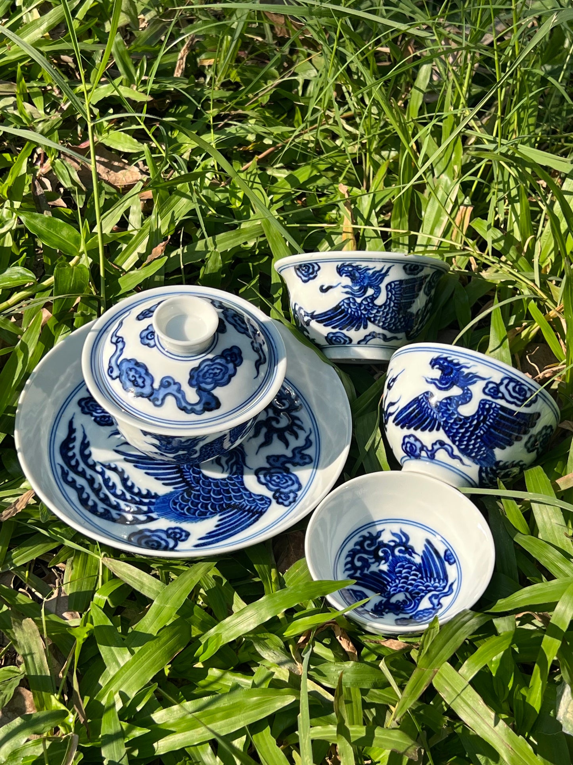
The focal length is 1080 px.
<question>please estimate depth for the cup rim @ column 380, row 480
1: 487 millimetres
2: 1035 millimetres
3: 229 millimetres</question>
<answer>1</answer>
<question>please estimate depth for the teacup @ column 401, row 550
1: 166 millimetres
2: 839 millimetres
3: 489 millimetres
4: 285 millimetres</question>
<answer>3</answer>
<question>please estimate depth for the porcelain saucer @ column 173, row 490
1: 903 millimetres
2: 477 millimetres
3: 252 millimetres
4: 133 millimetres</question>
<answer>2</answer>
